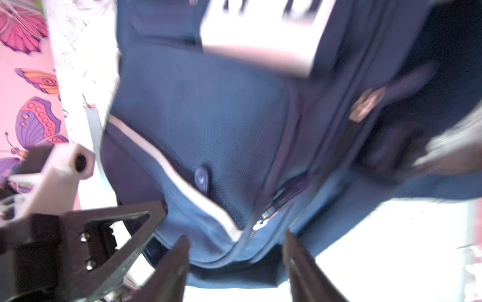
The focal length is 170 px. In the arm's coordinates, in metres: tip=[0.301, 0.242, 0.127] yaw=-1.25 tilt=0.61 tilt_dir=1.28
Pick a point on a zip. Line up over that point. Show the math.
Zip: pixel (260, 224)
Where the gripper would land: (255, 223)
Error right in the picture ≈ 0.001 m
Error up in the picture ≈ -0.003 m
Picture right, in the arm's axes = (cos(yaw), sin(yaw)) = (cos(-1.25), sin(-1.25)) = (0.315, -0.949)
Picture up, in the arm's axes = (-sin(yaw), cos(yaw)) = (0.949, 0.315)
Move = error right × picture right + error up × picture up = 0.001 × (0.315, -0.949) + (-0.003) × (0.949, 0.315) = (-0.003, -0.002) m
Goal = tip + move = (0.301, 0.242) + (-0.003, -0.002) = (0.298, 0.240) m
Length of the move = √((-0.003)² + (-0.002)²) = 0.004 m
Lined up to begin with (within 0.02 m)? 0.004 < 0.02, so yes
